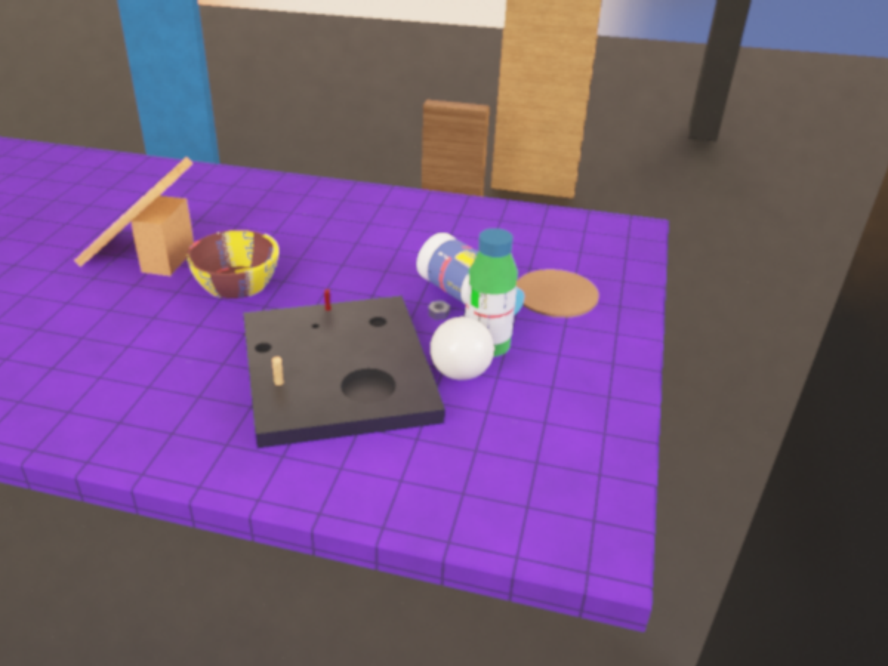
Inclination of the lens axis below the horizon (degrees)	35°
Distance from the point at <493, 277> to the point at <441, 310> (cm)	10.8 cm
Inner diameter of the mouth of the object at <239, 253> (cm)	8.9 cm
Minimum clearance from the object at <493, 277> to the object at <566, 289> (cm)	5.3 cm
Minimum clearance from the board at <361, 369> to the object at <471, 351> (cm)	0.6 cm
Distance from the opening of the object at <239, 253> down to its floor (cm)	3.6 cm
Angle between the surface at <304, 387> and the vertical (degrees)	90°
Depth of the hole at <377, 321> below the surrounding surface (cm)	0.6 cm
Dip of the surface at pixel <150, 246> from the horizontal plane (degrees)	90°
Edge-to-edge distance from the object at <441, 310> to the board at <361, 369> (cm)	2.4 cm
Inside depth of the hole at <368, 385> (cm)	1.0 cm
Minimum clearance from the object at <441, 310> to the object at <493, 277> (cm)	3.3 cm
